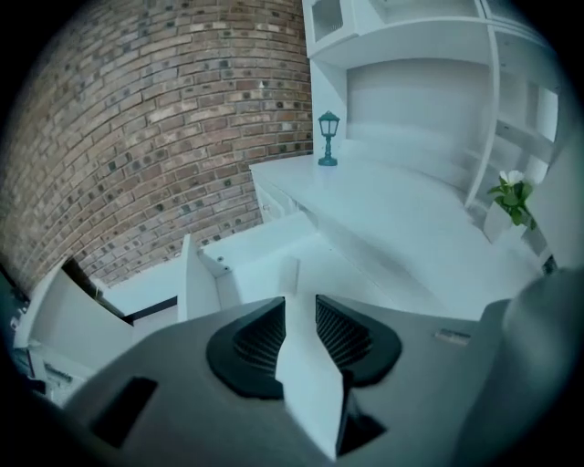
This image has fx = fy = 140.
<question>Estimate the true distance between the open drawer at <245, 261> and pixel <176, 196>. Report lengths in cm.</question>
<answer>My estimate is 59.6 cm.</answer>
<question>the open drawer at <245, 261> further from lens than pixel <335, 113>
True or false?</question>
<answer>false</answer>
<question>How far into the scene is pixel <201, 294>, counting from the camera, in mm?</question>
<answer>Maybe 181 mm.</answer>
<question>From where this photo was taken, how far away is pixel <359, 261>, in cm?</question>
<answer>26.4 cm.</answer>
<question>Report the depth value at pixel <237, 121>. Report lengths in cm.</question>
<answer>The camera is 53.2 cm from pixel <237, 121>.</answer>
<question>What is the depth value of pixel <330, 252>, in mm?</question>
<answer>314 mm, roughly.</answer>
